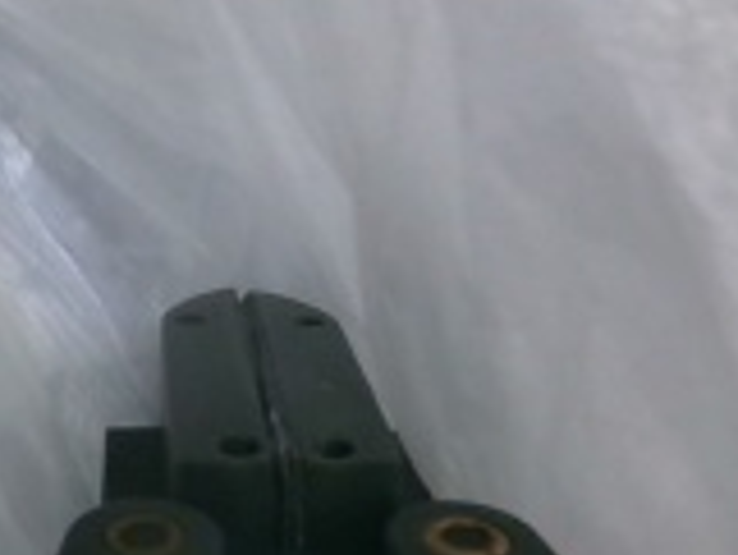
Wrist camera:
what is distance of the spot at pixel (66, 373) to the camera
Answer: About 11.7cm
Camera-to-spot at pixel (359, 291) range?
Answer: About 13.0cm
How far is the spot at pixel (25, 84) from me, looking through this camera?
Answer: About 12.5cm
In this image, is the spot at pixel (501, 382) over 7cm away from the camera?
Answer: Yes
Estimate the camera's range to the spot at pixel (222, 149).
Answer: About 12.8cm
